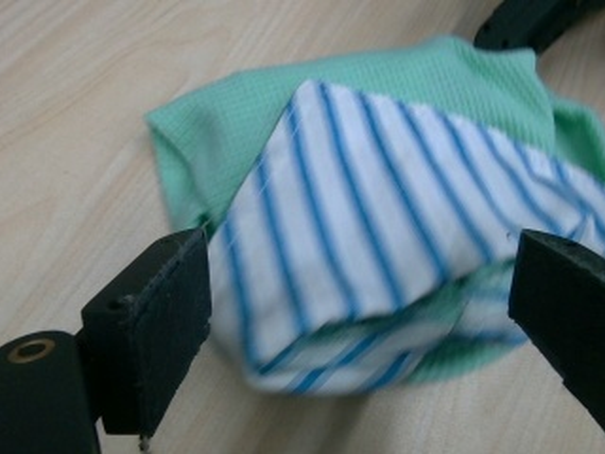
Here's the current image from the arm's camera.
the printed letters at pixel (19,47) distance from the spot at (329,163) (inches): Can't see any printed letters.
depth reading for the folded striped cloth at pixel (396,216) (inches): 4.7
